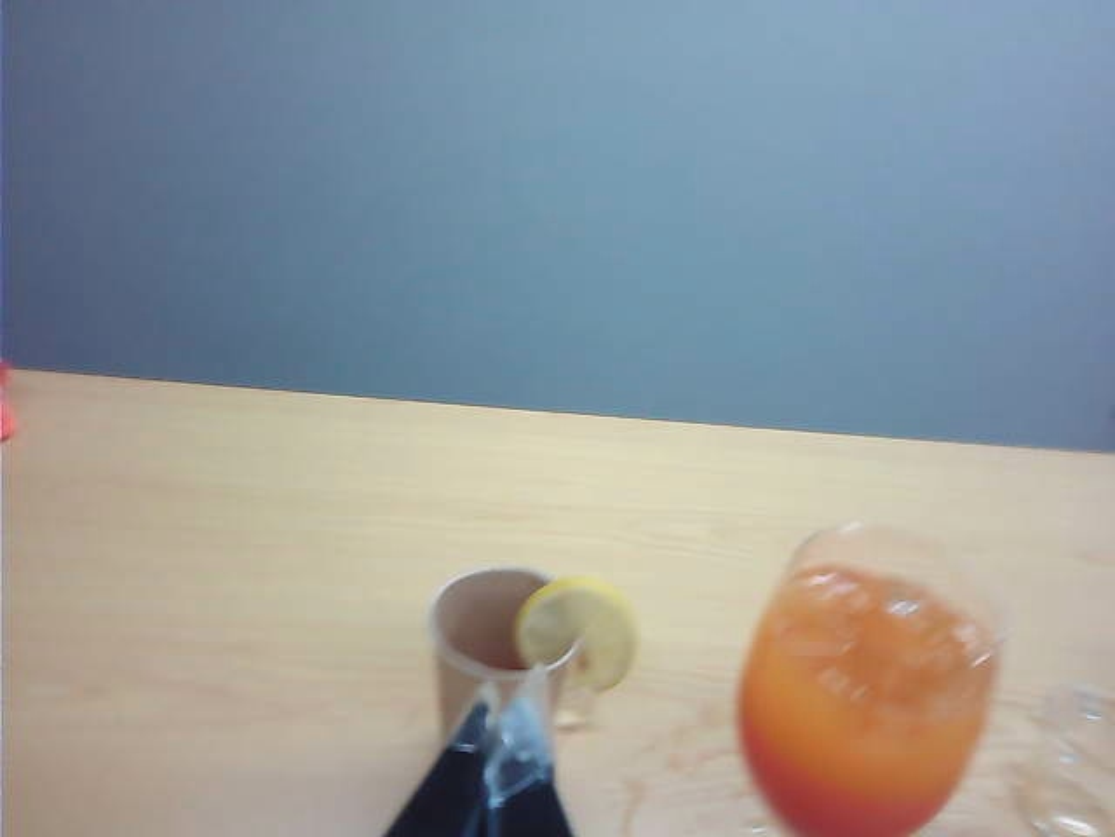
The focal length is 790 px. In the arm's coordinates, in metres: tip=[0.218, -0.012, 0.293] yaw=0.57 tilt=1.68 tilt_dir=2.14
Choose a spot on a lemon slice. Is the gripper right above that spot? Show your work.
Lemon slice: pixel (581, 628)
Spot straight below the gripper: below the image
Error right in the image ≈ 0.021 m
Error up in the image ≈ 0.231 m
Image right, in the arm's axes = (cos(yaw), sin(yaw)) = (cos(0.57), sin(0.57)) = (0.842, 0.540)
Image up, in the arm's axes = (-sin(yaw), cos(yaw)) = (-0.540, 0.842)
Move = error right × image right + error up × image up = 0.021 × (0.842, 0.540) + 0.231 × (-0.540, 0.842) = (-0.107, 0.206) m
Target = tip + move = (0.218, -0.012) + (-0.107, 0.206) = (0.111, 0.194) m
Distance to move = √((-0.107)² + 0.206²) = 0.232 m
Lined up (within 0.02 m)? 0.232 ≥ 0.02, so no
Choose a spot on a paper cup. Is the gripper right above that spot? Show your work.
Paper cup: pixel (479, 637)
Spot straight below the gripper: below the image
Error right in the image ≈ -0.029 m
Error up in the image ≈ 0.261 m
Image right, in the arm's axes = (cos(yaw), sin(yaw)) = (cos(0.57), sin(0.57)) = (0.842, 0.540)
Image up, in the arm's axes = (-sin(yaw), cos(yaw)) = (-0.540, 0.842)
Move = error right × image right + error up × image up = -0.029 × (0.842, 0.540) + 0.261 × (-0.540, 0.842) = (-0.165, 0.204) m
Target = tip + move = (0.218, -0.012) + (-0.165, 0.204) = (0.053, 0.192) m
Distance to move = √((-0.165)² + 0.204²) = 0.262 m
Lined up (within 0.02 m)? 0.262 ≥ 0.02, so no
